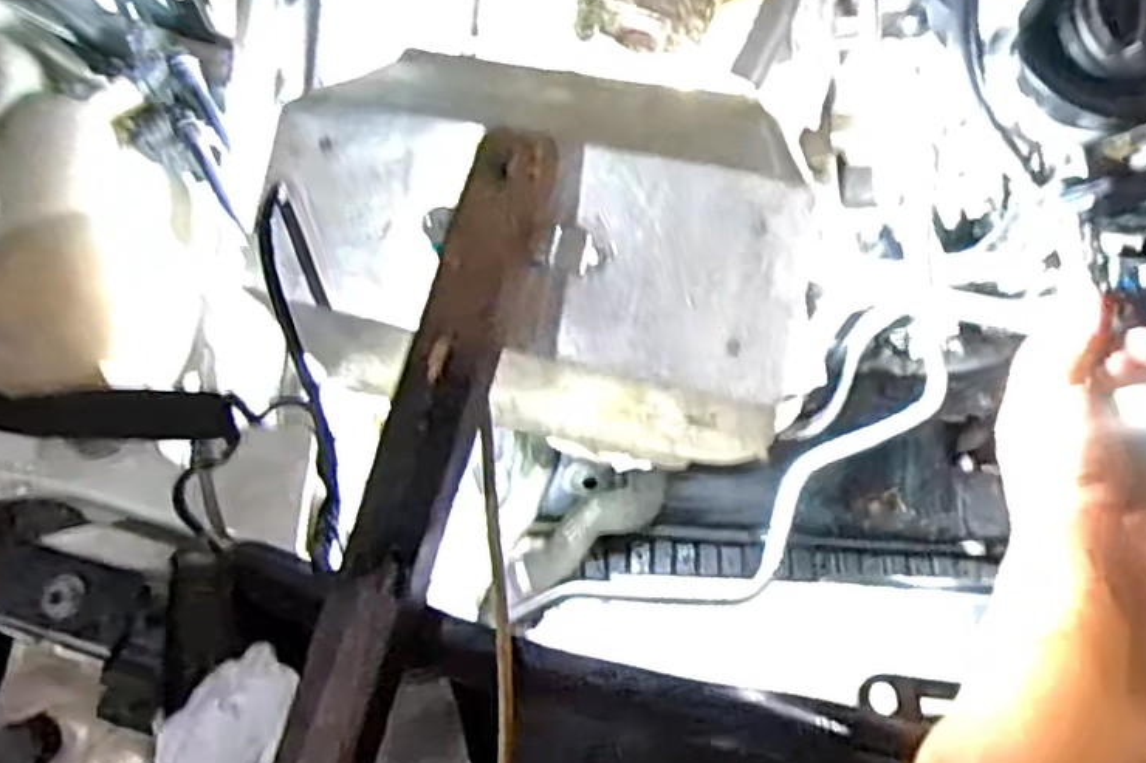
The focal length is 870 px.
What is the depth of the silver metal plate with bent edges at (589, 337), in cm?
36.6
